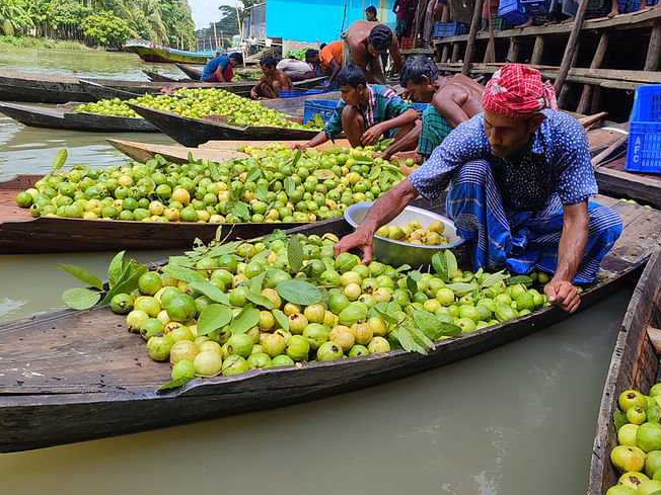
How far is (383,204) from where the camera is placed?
2760 millimetres

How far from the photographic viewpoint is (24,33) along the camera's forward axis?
1692 inches

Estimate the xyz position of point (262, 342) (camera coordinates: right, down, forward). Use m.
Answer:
(-0.28, 0.39, 2.08)

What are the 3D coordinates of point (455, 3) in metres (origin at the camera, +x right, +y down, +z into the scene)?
(2.39, -4.66, 9.54)

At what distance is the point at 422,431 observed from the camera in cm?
229

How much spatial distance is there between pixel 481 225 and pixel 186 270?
5.59 ft

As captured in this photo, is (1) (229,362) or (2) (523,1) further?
(2) (523,1)

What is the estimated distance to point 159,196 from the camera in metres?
3.78

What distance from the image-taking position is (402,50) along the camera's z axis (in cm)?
1365

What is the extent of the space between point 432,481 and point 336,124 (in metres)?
4.25

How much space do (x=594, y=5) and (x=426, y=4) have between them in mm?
7487

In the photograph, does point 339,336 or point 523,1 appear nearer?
point 339,336

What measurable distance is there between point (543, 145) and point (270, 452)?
1953mm

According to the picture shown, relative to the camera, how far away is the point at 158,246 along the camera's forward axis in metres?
3.80

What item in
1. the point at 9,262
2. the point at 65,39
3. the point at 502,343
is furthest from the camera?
the point at 65,39

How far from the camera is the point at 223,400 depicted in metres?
1.92

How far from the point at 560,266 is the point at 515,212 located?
0.57 m

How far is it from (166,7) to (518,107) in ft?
291

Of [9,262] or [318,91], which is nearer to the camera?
[9,262]

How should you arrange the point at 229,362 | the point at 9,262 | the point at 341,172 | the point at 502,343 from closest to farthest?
the point at 229,362, the point at 502,343, the point at 9,262, the point at 341,172

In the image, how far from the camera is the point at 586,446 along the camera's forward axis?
2222mm

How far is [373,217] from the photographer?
9.17 ft

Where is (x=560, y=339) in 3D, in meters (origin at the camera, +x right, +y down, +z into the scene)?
(1.36, 0.55, 2.98)
